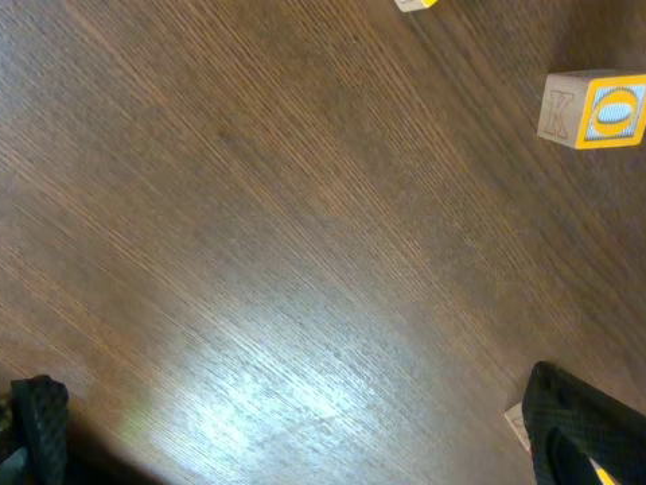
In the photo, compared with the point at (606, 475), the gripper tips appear higher.
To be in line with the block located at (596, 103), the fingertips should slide 13.6 cm right.
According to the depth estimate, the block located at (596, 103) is 18.7 cm from the camera.
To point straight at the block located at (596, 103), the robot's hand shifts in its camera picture up.
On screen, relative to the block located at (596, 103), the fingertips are lower.
